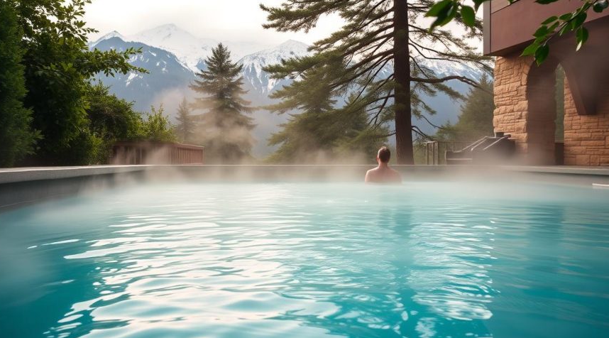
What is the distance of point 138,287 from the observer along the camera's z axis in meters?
2.63

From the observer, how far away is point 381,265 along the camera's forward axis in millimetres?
3197

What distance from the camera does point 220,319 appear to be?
216 centimetres

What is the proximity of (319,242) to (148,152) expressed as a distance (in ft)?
36.0

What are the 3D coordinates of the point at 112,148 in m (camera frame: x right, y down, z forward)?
(-5.70, -0.60, 13.20)

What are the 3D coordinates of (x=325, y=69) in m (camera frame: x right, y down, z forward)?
(0.81, -3.86, 17.31)

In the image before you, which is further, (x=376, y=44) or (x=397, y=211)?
(x=376, y=44)

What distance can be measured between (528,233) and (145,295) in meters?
3.65

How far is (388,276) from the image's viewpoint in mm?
2929

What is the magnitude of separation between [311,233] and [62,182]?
4453 mm

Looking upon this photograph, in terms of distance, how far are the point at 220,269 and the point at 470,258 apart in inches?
72.7

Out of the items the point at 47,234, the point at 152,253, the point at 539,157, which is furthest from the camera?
the point at 539,157

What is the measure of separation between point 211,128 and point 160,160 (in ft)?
76.4

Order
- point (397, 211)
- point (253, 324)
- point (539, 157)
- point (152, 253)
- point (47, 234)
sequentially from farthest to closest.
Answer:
1. point (539, 157)
2. point (397, 211)
3. point (47, 234)
4. point (152, 253)
5. point (253, 324)

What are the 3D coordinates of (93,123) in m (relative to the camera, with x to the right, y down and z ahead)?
(-6.16, -1.34, 12.96)

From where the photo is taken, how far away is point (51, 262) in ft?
10.6

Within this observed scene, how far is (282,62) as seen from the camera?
17.8 m

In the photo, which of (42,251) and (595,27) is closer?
(42,251)

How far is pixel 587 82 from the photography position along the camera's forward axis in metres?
11.1

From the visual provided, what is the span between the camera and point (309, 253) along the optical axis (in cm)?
354

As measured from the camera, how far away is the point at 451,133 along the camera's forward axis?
840 inches

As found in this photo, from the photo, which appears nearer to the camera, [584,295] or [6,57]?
[584,295]

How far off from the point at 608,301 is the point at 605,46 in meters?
10.8
